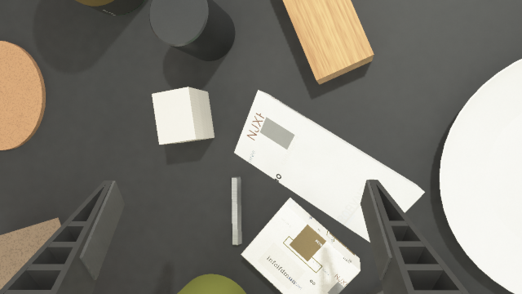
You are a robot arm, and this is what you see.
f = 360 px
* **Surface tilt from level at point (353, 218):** 30°
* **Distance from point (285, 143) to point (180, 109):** 80 millimeters
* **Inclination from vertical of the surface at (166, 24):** 90°
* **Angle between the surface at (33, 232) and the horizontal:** 90°
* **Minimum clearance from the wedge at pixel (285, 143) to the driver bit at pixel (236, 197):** 14 millimeters
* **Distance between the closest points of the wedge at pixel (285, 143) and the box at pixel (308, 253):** 5 millimeters
